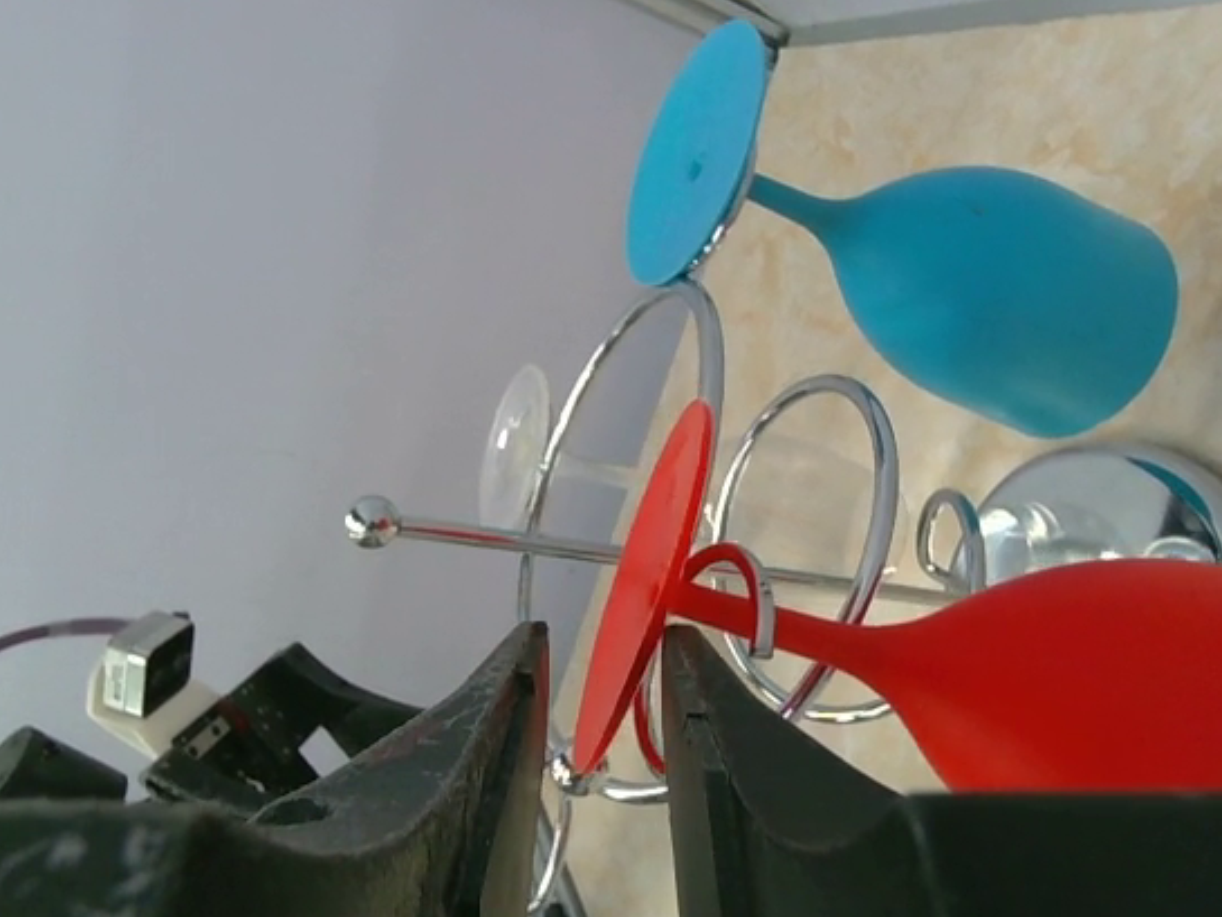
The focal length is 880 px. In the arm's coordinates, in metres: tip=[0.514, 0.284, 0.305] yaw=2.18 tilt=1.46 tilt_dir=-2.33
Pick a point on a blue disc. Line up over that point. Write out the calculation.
Blue disc: at (698, 153)
Going straight down, the gripper lands at: (768, 651)
Offset right in the image ≈ -0.012 m
Offset up in the image ≈ 0.144 m
Image right, in the arm's axes = (cos(yaw), sin(yaw)) = (cos(2.18), sin(2.18)) = (-0.572, 0.820)
Image up, in the arm's axes = (-sin(yaw), cos(yaw)) = (-0.820, -0.572)
Move = offset right · image right + offset up · image up = -0.012 · (-0.572, 0.820) + 0.144 · (-0.820, -0.572) = (-0.111, -0.092) m
Target = tip + move = (0.514, 0.284) + (-0.111, -0.092) = (0.403, 0.192) m
Length of the move = √((-0.111)² + (-0.092)²) = 0.144 m
Lined up to begin with (within 0.02 m)? 0.144 ≥ 0.02, so no
